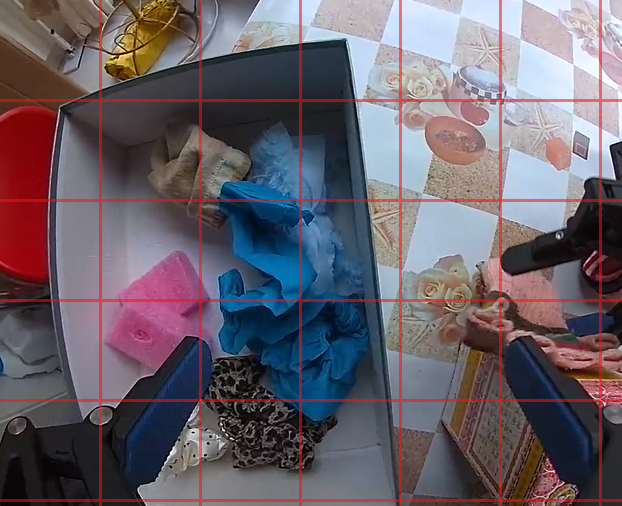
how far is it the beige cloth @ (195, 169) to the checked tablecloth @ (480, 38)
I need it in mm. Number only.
278
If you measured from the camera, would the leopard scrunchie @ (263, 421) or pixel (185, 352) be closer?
pixel (185, 352)
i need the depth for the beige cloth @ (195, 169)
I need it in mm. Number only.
220
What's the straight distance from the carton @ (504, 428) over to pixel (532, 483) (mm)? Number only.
44
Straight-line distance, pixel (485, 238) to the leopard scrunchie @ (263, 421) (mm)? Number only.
220
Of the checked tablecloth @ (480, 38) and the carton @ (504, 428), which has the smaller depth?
carton
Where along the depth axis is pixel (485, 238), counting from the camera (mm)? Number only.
255
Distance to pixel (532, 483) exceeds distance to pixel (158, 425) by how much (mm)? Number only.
31
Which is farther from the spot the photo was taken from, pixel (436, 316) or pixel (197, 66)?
pixel (436, 316)
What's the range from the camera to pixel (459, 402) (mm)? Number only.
225
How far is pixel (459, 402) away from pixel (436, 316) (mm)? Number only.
70
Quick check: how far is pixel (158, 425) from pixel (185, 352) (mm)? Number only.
27
